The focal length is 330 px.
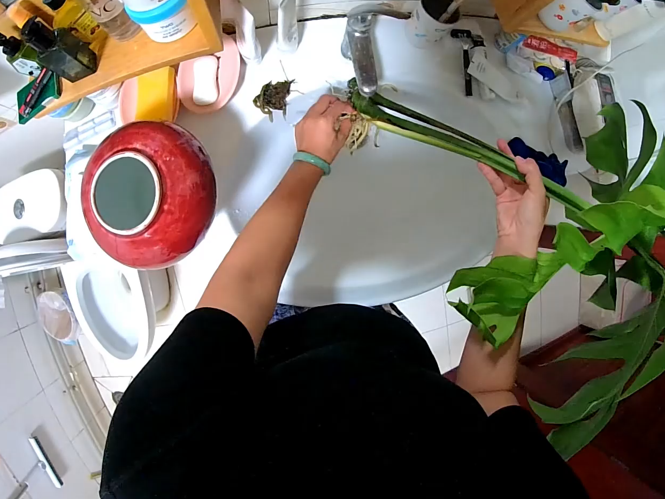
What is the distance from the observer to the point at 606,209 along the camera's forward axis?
216 millimetres

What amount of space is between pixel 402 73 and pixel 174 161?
1.518 ft

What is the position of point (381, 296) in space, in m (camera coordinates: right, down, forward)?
(0.085, 0.083, 0.570)

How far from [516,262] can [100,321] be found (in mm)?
1356

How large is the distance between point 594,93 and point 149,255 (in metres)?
0.889

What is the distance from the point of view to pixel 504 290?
0.313 m

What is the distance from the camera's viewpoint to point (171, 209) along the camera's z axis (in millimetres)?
364

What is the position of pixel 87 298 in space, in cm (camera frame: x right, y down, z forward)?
(-95.4, 21.7, 102.0)

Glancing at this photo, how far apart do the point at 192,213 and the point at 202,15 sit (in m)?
0.243

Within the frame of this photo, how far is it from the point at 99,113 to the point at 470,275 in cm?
68.2

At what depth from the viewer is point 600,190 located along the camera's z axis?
0.457m

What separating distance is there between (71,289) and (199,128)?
97.2 cm

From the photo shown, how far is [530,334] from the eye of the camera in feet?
5.373

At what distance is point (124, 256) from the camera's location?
1.404 ft

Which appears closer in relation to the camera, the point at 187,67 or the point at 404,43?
the point at 187,67

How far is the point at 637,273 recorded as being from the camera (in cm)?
37.5

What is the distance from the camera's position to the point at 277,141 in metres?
0.596

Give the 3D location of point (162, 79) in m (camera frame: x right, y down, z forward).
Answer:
(-0.291, -0.279, 0.447)

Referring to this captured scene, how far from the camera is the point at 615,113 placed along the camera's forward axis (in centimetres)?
34.3
